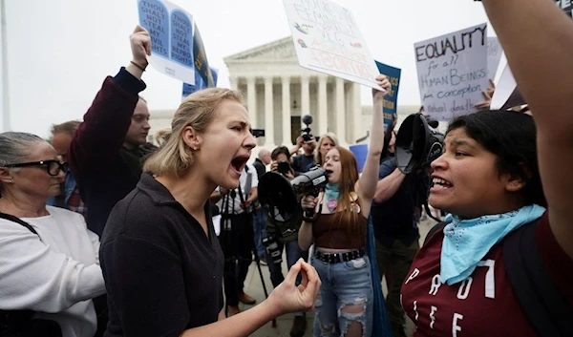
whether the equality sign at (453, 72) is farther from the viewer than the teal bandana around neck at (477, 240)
Yep.
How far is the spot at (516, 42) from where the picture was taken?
72.8 centimetres.
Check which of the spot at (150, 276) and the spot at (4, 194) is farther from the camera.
The spot at (4, 194).
